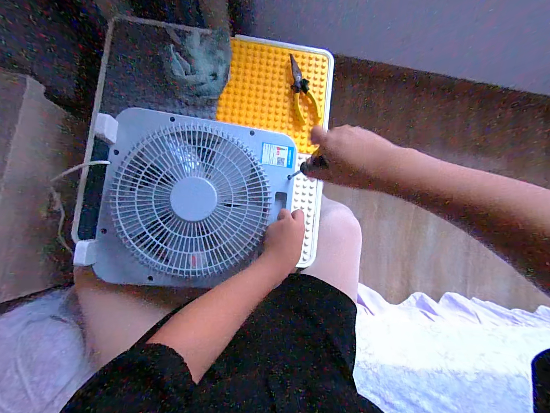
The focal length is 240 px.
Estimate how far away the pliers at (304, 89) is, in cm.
55.2
